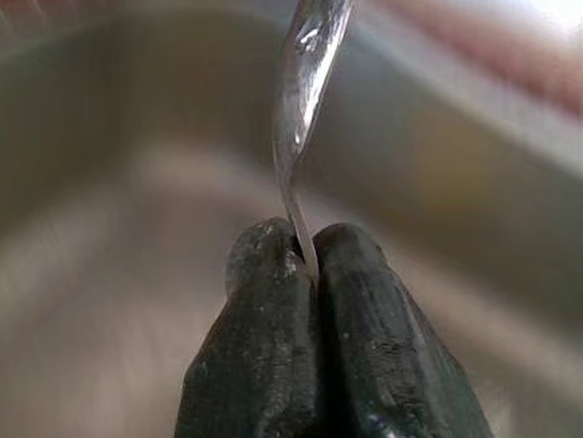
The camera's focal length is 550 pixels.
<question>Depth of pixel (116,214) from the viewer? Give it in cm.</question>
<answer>35.6 centimeters</answer>
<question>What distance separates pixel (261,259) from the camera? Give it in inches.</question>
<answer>3.0 inches</answer>
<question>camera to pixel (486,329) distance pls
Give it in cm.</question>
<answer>35.4 centimeters</answer>
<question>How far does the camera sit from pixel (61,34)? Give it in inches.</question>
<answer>10.7 inches</answer>
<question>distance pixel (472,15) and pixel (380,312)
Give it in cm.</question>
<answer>32.8 centimeters</answer>
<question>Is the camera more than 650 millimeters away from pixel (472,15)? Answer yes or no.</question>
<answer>No</answer>
